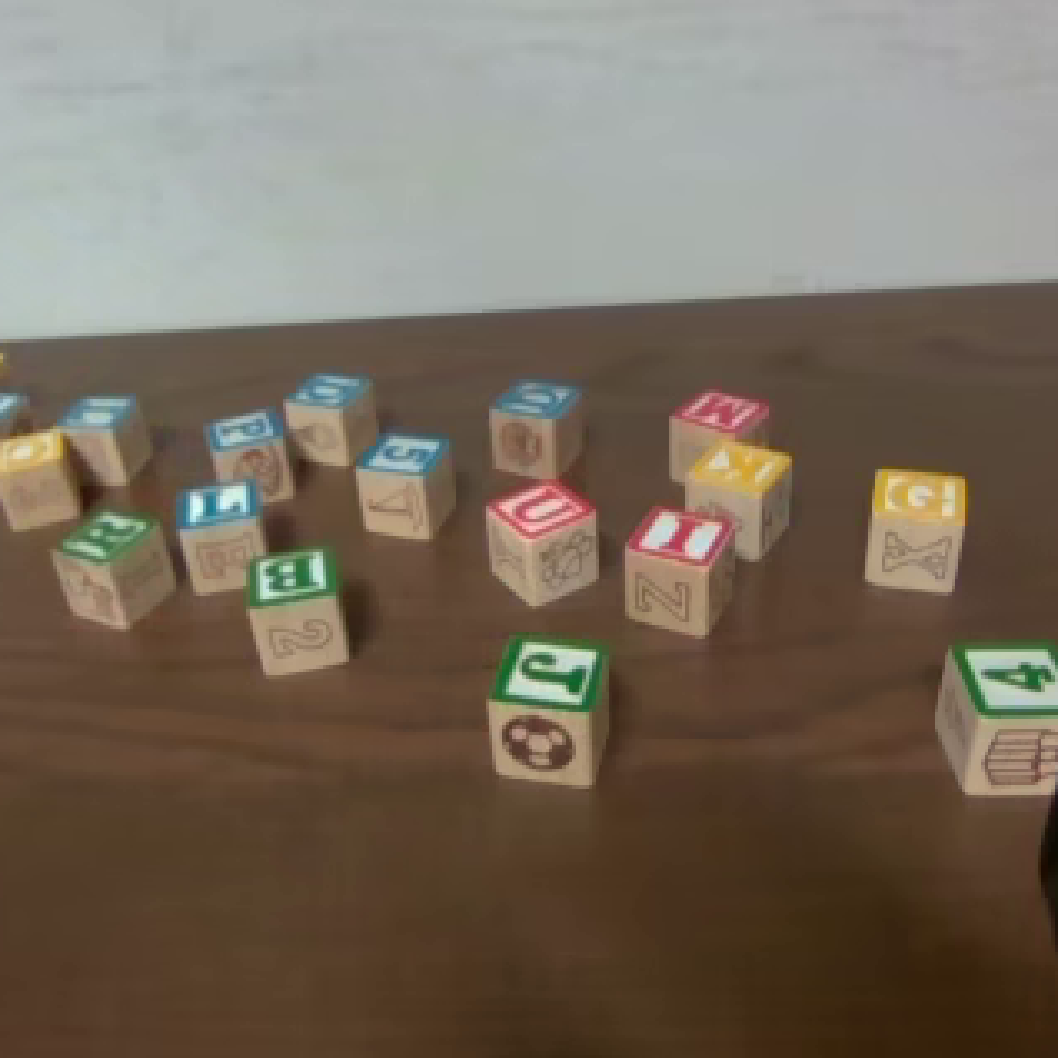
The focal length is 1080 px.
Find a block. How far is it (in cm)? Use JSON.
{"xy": [1009, 713], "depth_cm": 28.6}
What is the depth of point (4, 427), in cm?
49.8
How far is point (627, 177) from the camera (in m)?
0.58
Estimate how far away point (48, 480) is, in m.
0.46
